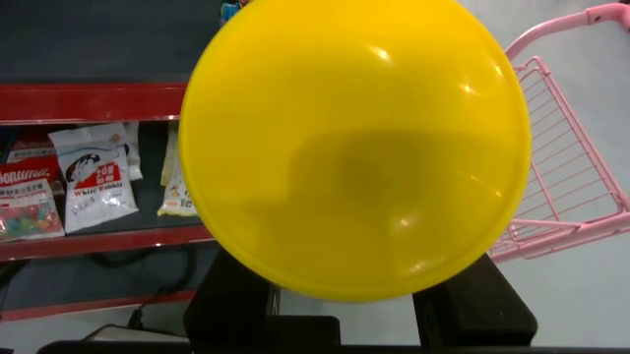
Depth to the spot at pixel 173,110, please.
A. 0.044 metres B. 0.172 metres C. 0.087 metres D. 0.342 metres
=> D.
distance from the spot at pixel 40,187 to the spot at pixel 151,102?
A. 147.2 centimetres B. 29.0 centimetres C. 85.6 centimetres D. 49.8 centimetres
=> D.
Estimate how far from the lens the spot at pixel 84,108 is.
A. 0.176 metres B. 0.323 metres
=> B.
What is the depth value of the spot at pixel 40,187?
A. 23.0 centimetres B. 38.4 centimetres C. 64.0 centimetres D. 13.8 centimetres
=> C.
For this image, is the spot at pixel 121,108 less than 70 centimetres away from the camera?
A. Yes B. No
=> A.
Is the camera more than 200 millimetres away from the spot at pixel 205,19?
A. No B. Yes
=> B.
